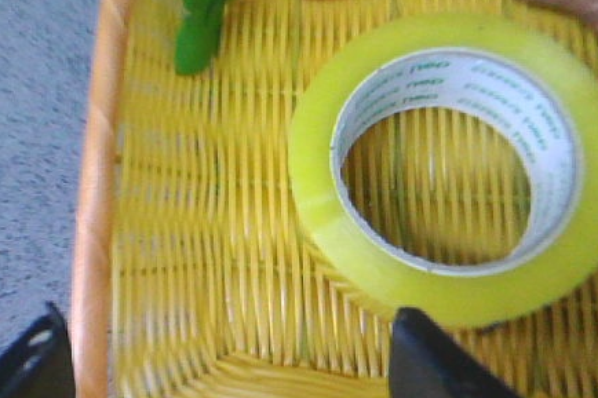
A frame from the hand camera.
Without any mirroring error, which side of the gripper does the tape show up on in the camera image, left or right? Format: JSON
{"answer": "right"}
If a grasp were aimed at the exact centre of this view, on which side of the gripper would the tape be, right or left? Format: JSON
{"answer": "right"}
